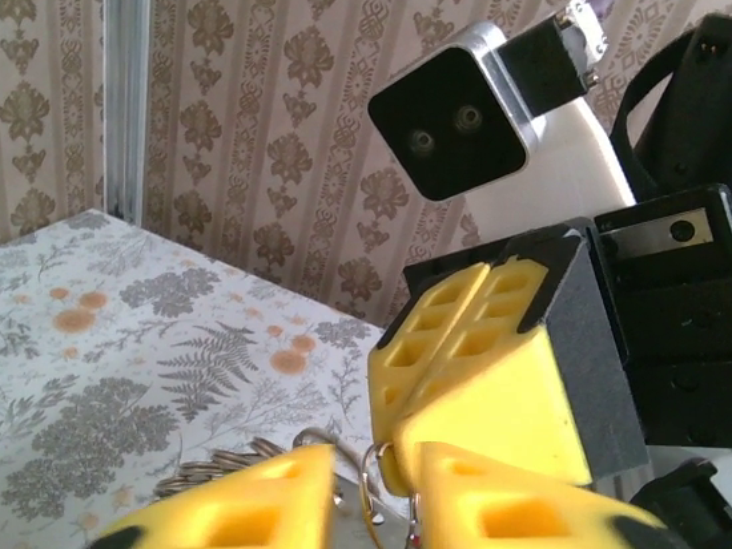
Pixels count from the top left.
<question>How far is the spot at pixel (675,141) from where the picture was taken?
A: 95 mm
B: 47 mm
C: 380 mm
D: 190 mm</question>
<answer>D: 190 mm</answer>
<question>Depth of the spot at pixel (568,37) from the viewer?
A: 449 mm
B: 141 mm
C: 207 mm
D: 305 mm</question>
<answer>B: 141 mm</answer>
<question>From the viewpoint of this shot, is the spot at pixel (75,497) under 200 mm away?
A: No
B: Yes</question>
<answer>A: No</answer>
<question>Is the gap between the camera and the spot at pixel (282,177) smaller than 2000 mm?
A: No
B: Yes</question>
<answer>B: Yes</answer>
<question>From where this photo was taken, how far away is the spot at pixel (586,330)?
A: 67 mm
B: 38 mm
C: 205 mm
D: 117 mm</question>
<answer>D: 117 mm</answer>
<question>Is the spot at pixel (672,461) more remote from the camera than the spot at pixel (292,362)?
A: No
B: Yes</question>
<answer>A: No</answer>
